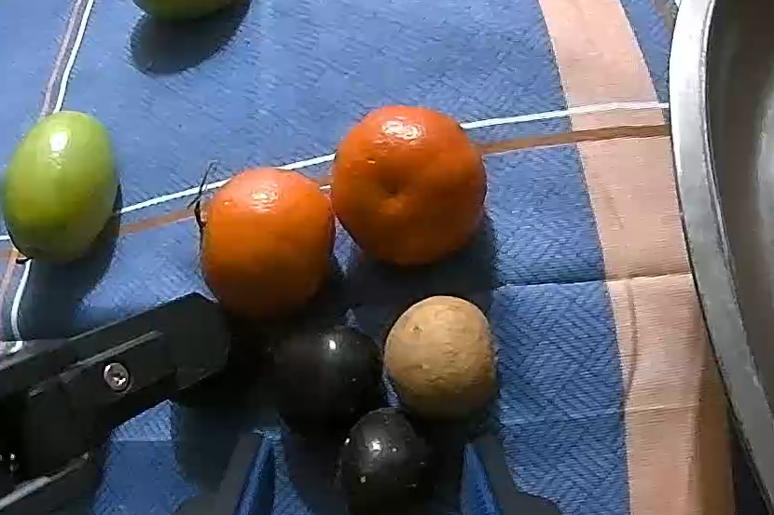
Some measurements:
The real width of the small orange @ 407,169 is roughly 3cm.
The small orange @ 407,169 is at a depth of 12cm.
